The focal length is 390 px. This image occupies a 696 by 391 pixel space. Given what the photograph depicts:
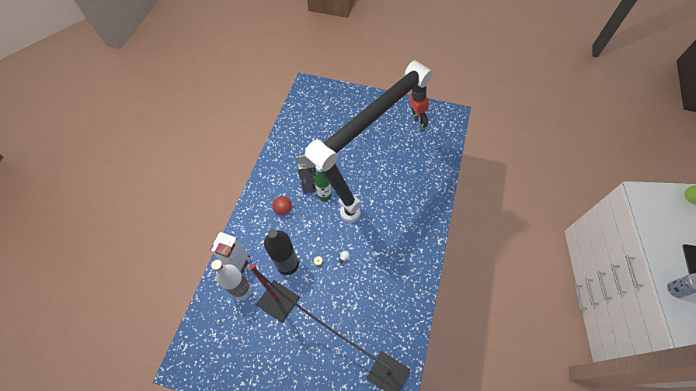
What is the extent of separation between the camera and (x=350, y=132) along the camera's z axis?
3.683 ft

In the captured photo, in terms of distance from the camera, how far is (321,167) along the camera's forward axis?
107.5cm

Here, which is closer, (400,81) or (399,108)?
(400,81)

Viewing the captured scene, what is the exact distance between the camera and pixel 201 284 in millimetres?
1489

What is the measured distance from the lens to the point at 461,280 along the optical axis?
2121 mm

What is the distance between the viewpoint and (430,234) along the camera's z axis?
156.6 cm

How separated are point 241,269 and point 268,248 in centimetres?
25.4

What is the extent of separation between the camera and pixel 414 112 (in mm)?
1518

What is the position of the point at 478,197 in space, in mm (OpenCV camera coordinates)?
(783, 12, 2357)

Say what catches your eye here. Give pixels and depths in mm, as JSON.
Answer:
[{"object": "bottle", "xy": [232, 280], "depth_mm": 1290}, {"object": "box", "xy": [231, 251], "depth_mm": 1341}]

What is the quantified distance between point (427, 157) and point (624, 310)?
1.078 m

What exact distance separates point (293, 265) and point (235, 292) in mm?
220

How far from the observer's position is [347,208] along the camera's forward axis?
1496 millimetres

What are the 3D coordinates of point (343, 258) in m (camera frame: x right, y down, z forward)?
(-0.016, 0.242, 1.497)

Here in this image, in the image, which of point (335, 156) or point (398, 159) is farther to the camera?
point (398, 159)

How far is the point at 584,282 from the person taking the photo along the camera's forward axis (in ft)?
6.601

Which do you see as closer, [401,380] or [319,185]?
[401,380]

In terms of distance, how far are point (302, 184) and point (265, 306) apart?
19.52 inches
